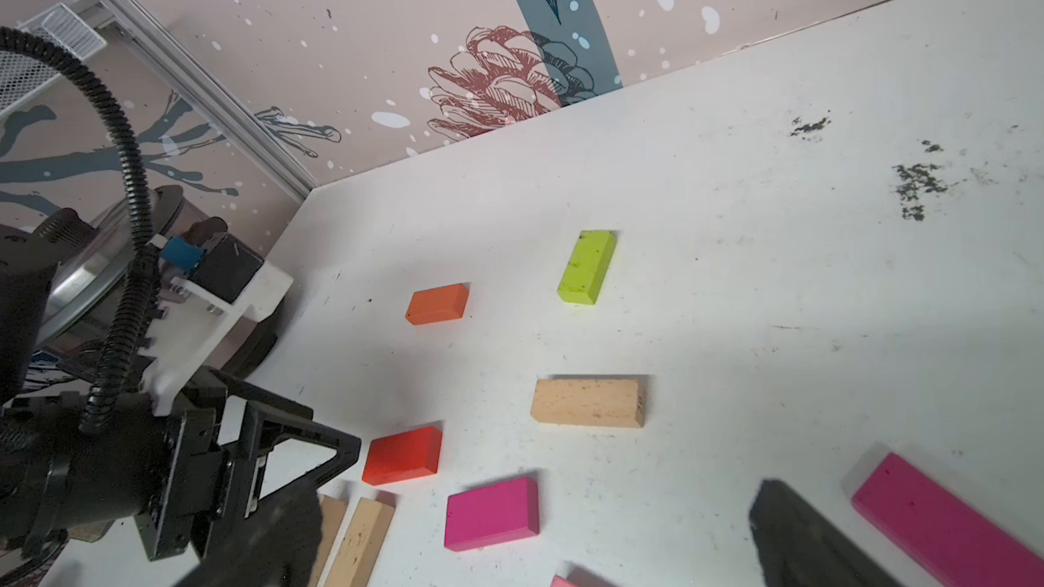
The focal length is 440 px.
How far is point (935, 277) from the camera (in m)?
0.251
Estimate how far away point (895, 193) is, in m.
0.292
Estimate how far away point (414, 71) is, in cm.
62.9
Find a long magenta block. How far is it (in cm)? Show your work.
Location: (957, 556)
Edge pixels: (935, 577), (982, 515)
Span in the image = sqrt((982 - 935)^2 + (577 - 515)^2) = 78 px
Real span: about 3.0 cm
Distance = focal length * real span / span in the image = 440 * 3.0 / 78 = 16.9 cm
